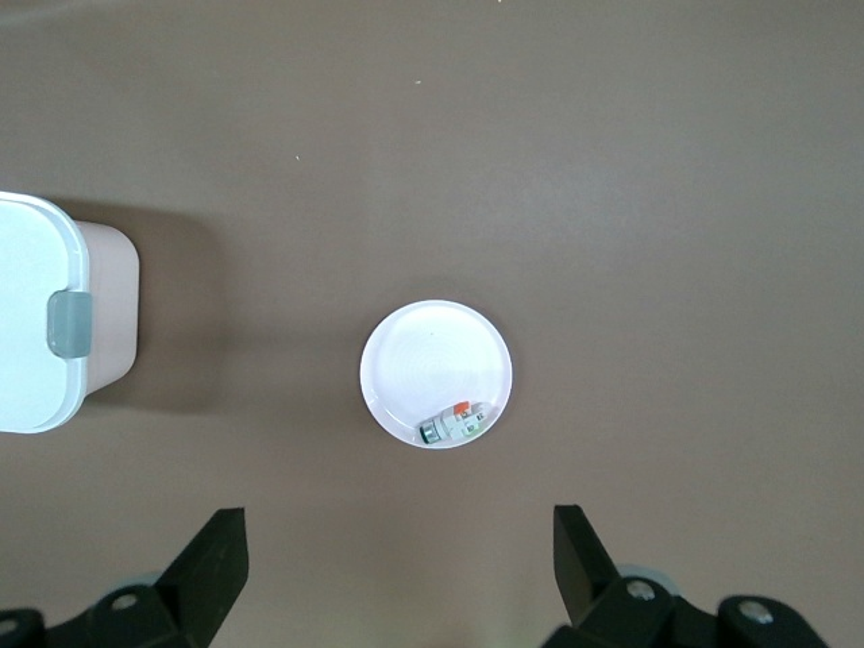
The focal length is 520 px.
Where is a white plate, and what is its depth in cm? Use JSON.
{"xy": [425, 353], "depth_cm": 64.0}
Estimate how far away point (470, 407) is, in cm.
64.0
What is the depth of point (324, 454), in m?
0.672
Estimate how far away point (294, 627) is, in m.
0.707
